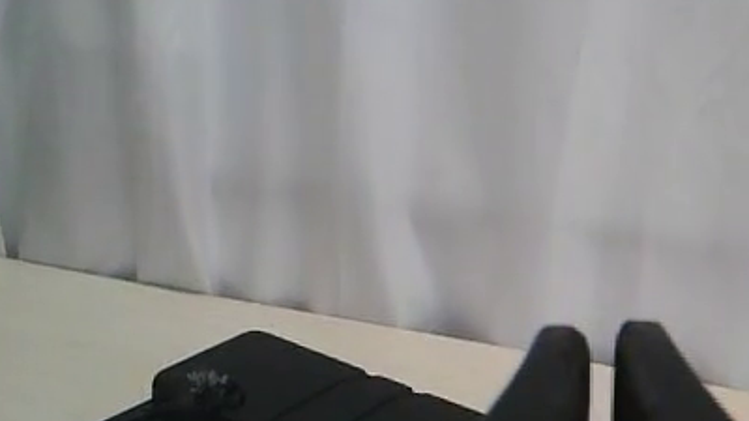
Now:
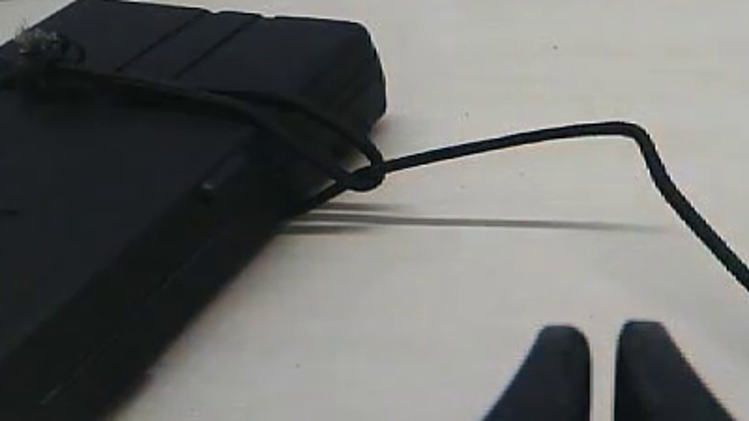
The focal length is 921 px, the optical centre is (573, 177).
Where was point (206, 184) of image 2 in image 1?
out of view
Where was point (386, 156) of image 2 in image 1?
out of view
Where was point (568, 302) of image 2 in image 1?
out of view
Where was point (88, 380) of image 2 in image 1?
out of view
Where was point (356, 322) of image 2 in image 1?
out of view
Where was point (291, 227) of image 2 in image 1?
out of view
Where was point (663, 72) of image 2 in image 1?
out of view
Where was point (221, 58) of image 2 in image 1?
out of view
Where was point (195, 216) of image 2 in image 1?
out of view
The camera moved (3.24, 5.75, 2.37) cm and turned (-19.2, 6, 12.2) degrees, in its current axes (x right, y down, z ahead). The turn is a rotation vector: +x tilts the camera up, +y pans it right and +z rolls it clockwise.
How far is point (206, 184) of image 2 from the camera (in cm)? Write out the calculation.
Match in image 1: out of view, so can't triangulate
Depth by eye ≈ 40.5 cm
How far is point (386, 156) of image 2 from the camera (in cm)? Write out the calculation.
Match in image 1: out of view, so can't triangulate
Depth by eye ≈ 52.1 cm
